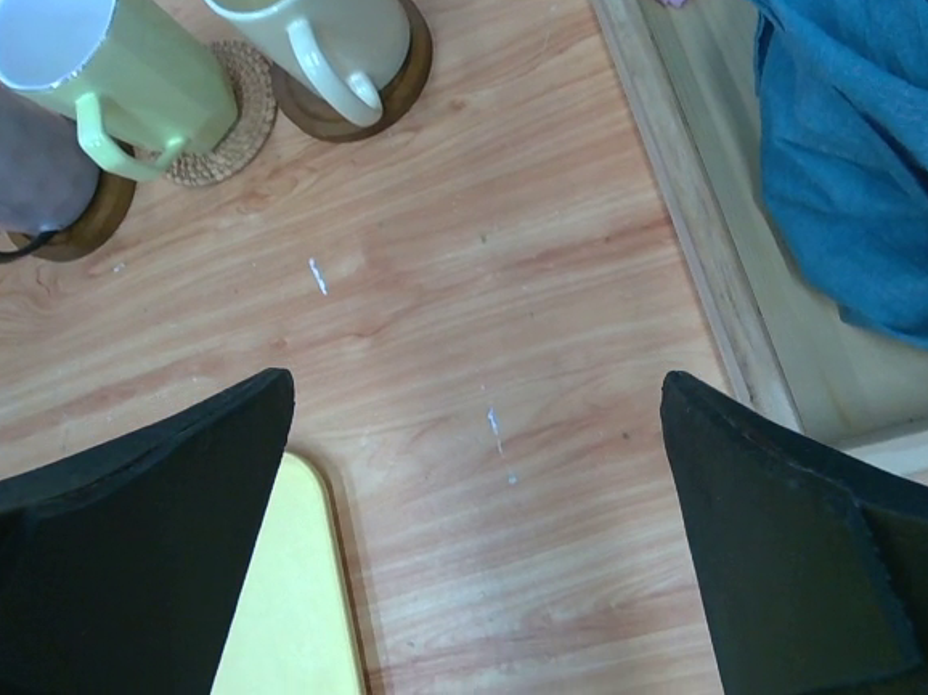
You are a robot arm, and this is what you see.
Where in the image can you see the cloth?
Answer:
(891, 134)
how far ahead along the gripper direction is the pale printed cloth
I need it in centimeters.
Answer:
Not found.
